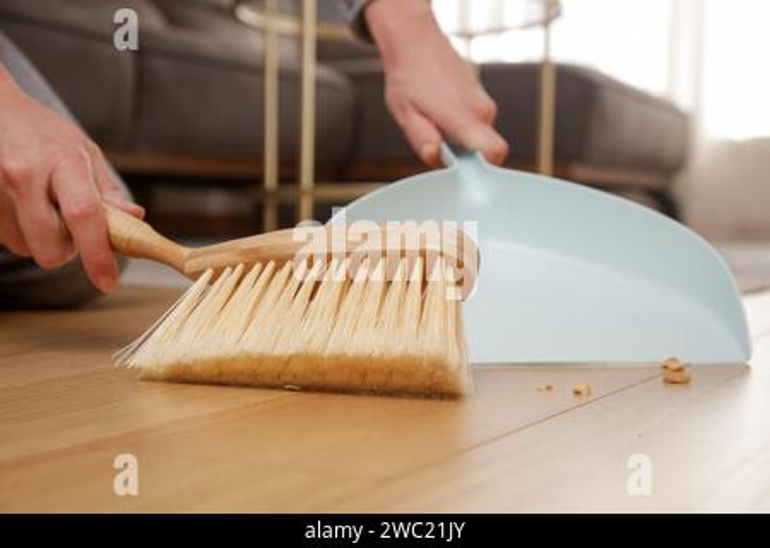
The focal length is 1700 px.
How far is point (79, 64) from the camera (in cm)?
205.8
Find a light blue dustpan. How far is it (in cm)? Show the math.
Pixel: (572, 271)
Edges: (373, 192), (750, 343)
Apparent size = √((750 − 373)² + (343 − 192)²) = 406 px
Physical size ≈ 25.4 cm
Depth = focal length × physical size ÷ apparent size = 1700 × 25.4 ÷ 406 = 106.4 cm
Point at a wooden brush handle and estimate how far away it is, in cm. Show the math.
Pixel: (142, 240)
Edges: (105, 214), (183, 264)
Apparent size = √((183 − 105)² + (264 − 214)²) = 93 px
Physical size ≈ 5.4 cm
Depth = focal length × physical size ÷ apparent size = 1700 × 5.4 ÷ 93 = 98.7 cm
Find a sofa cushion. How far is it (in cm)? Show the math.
Pixel: (579, 119)
Edges: (360, 105), (685, 129)
Apparent size = √((685 − 360)² + (129 − 105)²) = 326 px
Physical size ≈ 51.9 cm
Depth = focal length × physical size ÷ apparent size = 1700 × 51.9 ÷ 326 = 270.6 cm
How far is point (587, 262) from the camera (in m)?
1.09
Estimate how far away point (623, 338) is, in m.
1.04
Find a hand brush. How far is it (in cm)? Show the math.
Pixel: (312, 309)
Edges: (117, 353), (459, 312)
Apparent size = √((459 − 117)² + (353 − 312)²) = 344 px
Physical size ≈ 18.7 cm
Depth = focal length × physical size ÷ apparent size = 1700 × 18.7 ÷ 344 = 92.4 cm
